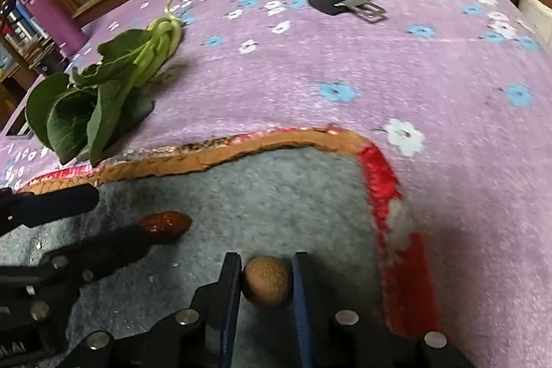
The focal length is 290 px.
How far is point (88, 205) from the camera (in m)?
0.159
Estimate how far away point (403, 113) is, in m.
0.157
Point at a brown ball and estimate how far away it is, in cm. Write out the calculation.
Position in the image: (266, 274)
Opposite edges: (266, 256), (266, 306)
Apparent size = 306 - 256 = 50 px
Actual size ~ 1.9 cm
Depth = focal length * actual size / apparent size = 290 * 1.9 / 50 = 11.0 cm
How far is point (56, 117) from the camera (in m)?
0.195
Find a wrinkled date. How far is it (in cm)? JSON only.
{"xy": [165, 227], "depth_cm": 15.0}
